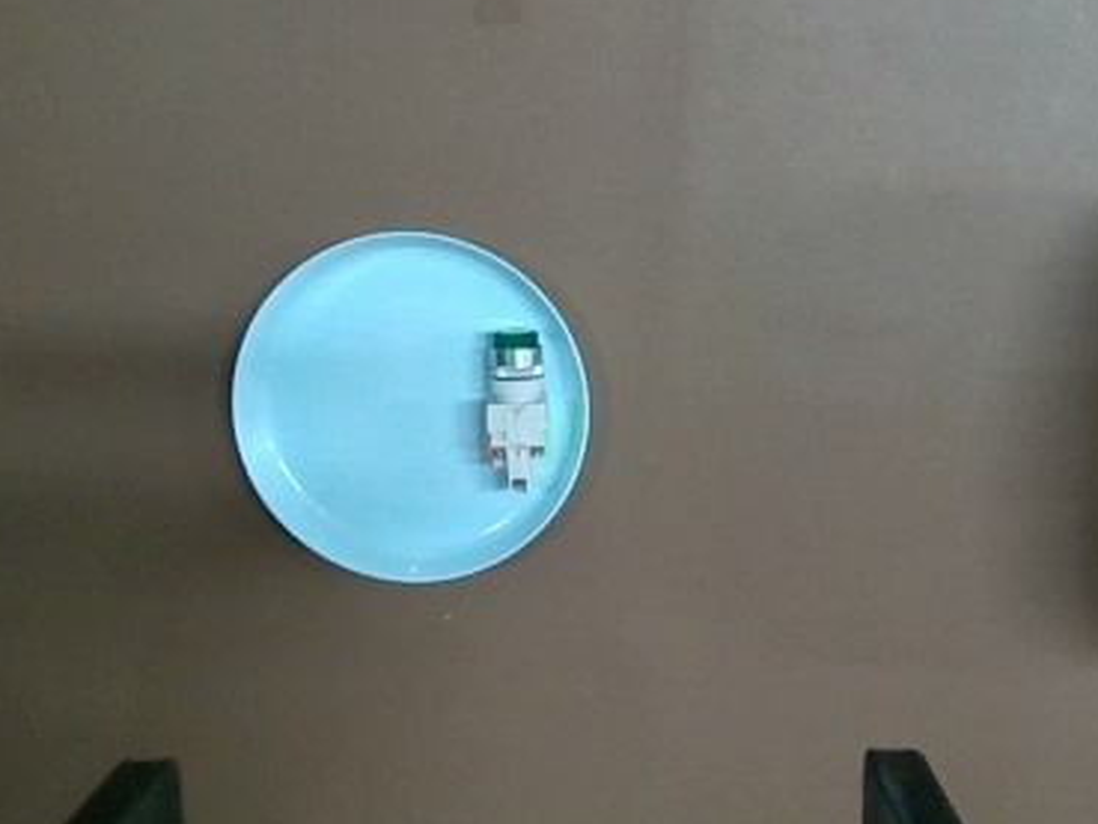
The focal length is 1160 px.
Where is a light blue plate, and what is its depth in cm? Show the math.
Position in the image: (364, 349)
Edge pixels: (233, 407), (587, 407)
Size in the image = 587 − 233 = 354 px
Real size ≈ 18.5 cm
Distance from the camera = focal length × real size / size in the image = 1160 × 18.5 / 354 = 60.6 cm
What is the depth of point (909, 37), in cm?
58.0
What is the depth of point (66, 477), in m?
0.624
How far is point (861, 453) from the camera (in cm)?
61.4
